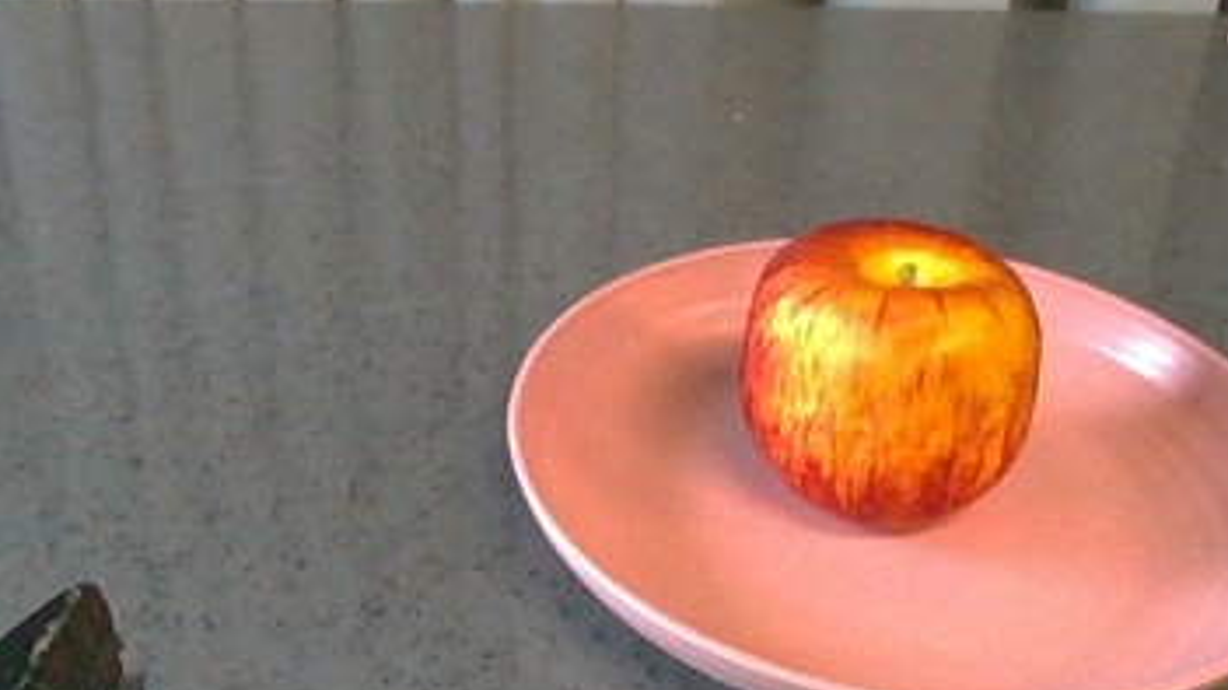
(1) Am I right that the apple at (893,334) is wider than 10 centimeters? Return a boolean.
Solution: false
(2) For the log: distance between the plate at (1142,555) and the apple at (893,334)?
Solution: My estimate is 8.7 centimeters.
